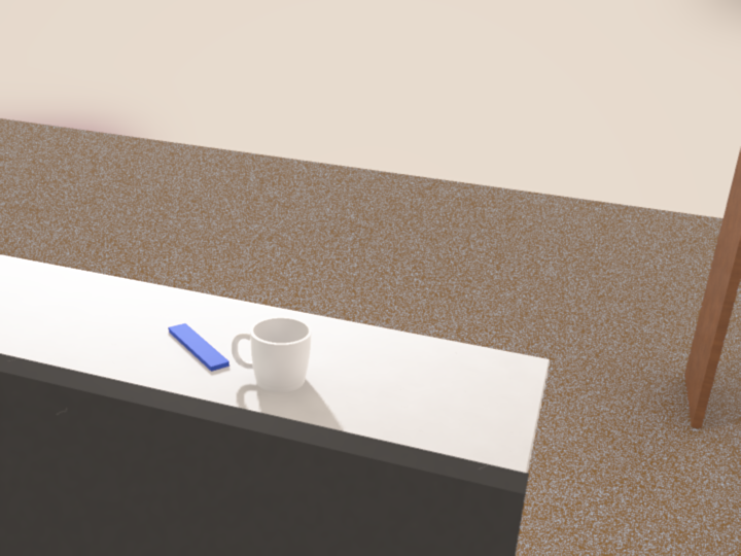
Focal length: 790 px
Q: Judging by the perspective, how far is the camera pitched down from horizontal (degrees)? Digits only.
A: 23
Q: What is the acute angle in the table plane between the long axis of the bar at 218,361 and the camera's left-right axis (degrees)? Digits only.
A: 52
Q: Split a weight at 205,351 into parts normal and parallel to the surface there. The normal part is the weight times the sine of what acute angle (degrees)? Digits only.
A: 89
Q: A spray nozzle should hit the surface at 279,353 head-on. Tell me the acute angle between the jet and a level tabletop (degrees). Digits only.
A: 1
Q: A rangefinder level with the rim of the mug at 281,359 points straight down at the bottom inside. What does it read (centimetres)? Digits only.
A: 7.5
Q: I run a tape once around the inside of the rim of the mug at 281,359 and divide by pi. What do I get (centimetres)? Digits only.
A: 7.7
